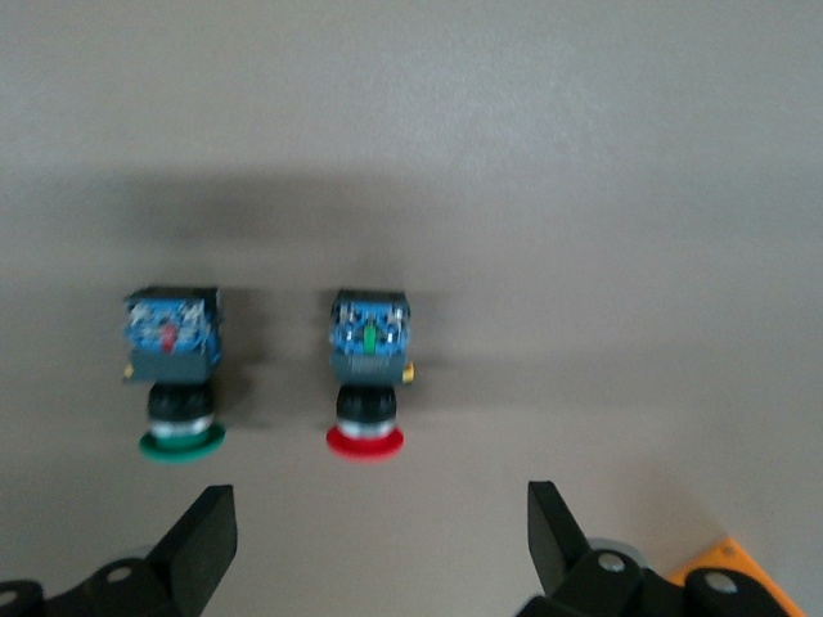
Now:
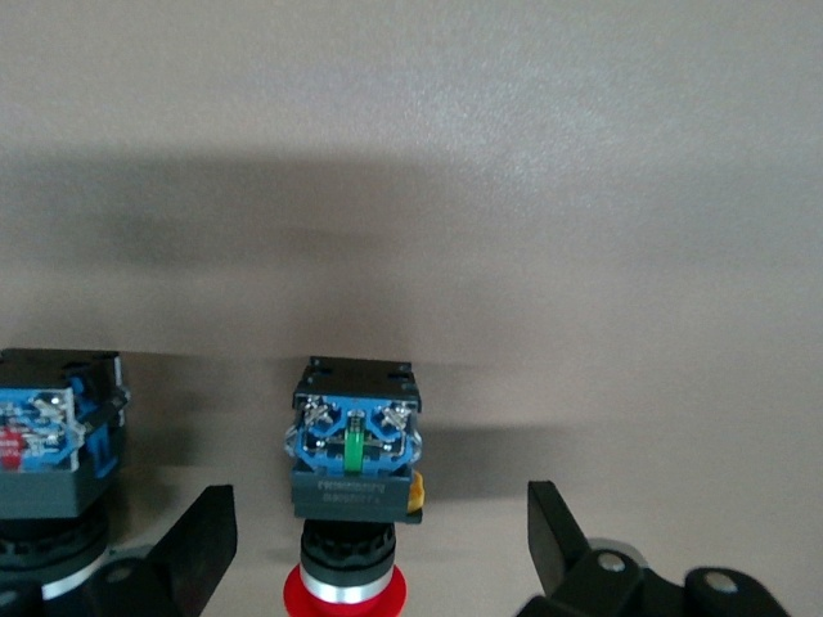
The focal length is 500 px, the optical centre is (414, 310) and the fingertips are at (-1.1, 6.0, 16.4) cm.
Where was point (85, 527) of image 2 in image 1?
[204, 394]
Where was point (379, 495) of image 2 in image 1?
[385, 368]
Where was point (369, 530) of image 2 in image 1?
[379, 392]
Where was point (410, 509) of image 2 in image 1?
[405, 380]
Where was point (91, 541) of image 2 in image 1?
[207, 402]
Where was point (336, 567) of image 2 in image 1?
[358, 416]
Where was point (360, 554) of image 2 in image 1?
[374, 408]
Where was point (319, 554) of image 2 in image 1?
[348, 408]
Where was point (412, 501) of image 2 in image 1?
[406, 374]
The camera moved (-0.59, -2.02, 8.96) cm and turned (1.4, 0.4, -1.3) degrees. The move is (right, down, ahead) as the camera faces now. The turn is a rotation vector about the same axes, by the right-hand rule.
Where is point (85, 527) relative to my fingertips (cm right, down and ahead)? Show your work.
Match in image 1: (204, 394)
Lens distortion: small
Without the rotation = (204, 394) rotated by (-1.4, -0.4, 1.3) degrees = (197, 402)
Parallax in y = 402 − 527 = -125 px
Pixels from centre = 402 − 310 = 92 px
Depth = (focal length × move down − pixels from centre × move ahead) ÷ parallax = (500 × (-2.02) − 92 × 8.96) ÷ (-125) = (-1010 − 824.32) ÷ (-125) = -1834.32 ÷ (-125) = 14.7 cm
Right of the camera = (x − centre x) × depth ÷ focal length = (85 − 414) × 14.7 ÷ 500 = -9.7 cm
Down from the camera = (y − centre y) × depth ÷ focal length = (527 − 310) × 14.7 ÷ 500 = 6.4 cm
From the fingertips = (right, down, depth) − fingertips = (-9.7, 6.4, 14.7) − (-1.1, 6.0, 16.4) = (-8.6, 0.4, -1.7) cm
Between the fingers? no
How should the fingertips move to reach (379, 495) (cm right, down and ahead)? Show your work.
Match in image 1: (385, 368)
Lens distortion: small
Without the rotation = (385, 368) rotated by (-1.4, -0.4, 1.3) degrees = (380, 380)
Parallax in y = 380 − 495 = -115 px
Pixels from centre = 380 − 310 = 70 px
Depth = (focal length × move down − pixels from centre × move ahead) ÷ parallax = (500 × (-2.02) − 70 × 8.96) ÷ (-115) = (-1010 − 627.2) ÷ (-115) = -1637.2 ÷ (-115) = 14.2 cm
Right of the camera = (x − centre x) × depth ÷ focal length = (379 − 414) × 14.2 ÷ 500 = -1.0 cm
Down from the camera = (y − centre y) × depth ÷ focal length = (495 − 310) × 14.2 ÷ 500 = 5.3 cm
From the fingertips = (right, down, depth) − fingertips = (-1.0, 5.3, 14.2) − (-1.1, 6.0, 16.4) = (0.1, -0.7, -2.2) cm
Between the fingers? yes
